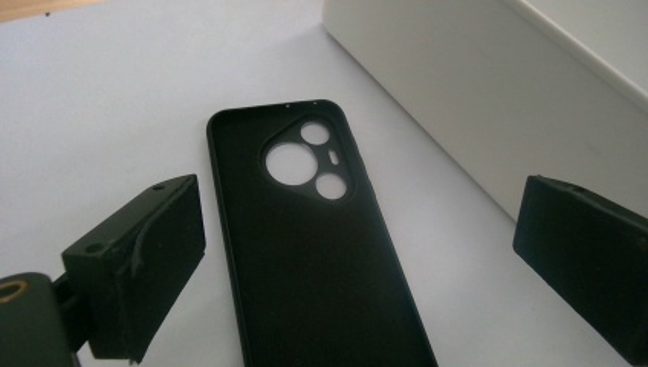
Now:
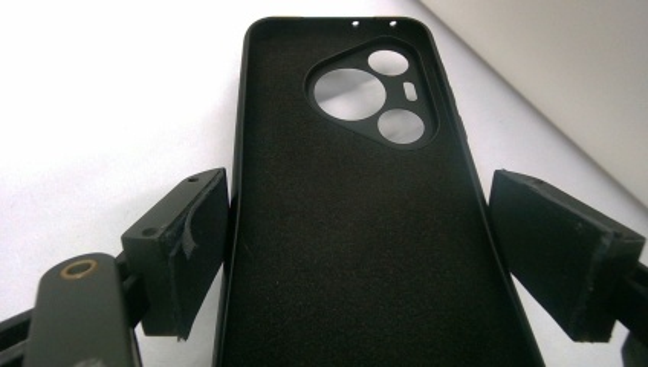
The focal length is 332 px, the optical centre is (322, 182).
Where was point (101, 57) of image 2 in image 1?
[97, 117]
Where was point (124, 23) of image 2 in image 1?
[113, 84]
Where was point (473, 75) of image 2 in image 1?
[401, 128]
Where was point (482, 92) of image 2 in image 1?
[408, 142]
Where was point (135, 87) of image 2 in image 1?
[132, 145]
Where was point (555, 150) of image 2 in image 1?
[459, 186]
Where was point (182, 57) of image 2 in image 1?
[170, 116]
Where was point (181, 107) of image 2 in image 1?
[174, 161]
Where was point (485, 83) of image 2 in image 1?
[410, 134]
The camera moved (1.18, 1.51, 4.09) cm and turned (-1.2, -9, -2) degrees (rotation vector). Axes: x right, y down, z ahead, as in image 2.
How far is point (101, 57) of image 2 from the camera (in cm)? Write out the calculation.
Match in image 1: (97, 117)
Lens distortion: small
Corrected for the turn = (97, 117) rotated by (1.2, 9, 2) degrees = (168, 109)
Shift in x = 168 - 101 = 67 px
Pixels from centre = 168 - 322 = -154 px
Depth = (focal length * move right - pixels from centre * move ahead) / shift = (332 * 1.18 - (-154) * 4.09) / 67 = (391.76 - (-629.86)) / 67 = 1021.62 / 67 = 15.2 cm
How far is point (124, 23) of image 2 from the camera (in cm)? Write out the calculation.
Match in image 1: (113, 84)
Lens distortion: small
Corrected for the turn = (113, 84) rotated by (1.2, 9, 2) degrees = (182, 79)
Shift in x = 182 - 124 = 58 px
Pixels from centre = 182 - 322 = -140 px
Depth = (focal length * move right - pixels from centre * move ahead) / shift = (332 * 1.18 - (-140) * 4.09) / 58 = (391.76 - (-572.6)) / 58 = 964.36 / 58 = 16.6 cm
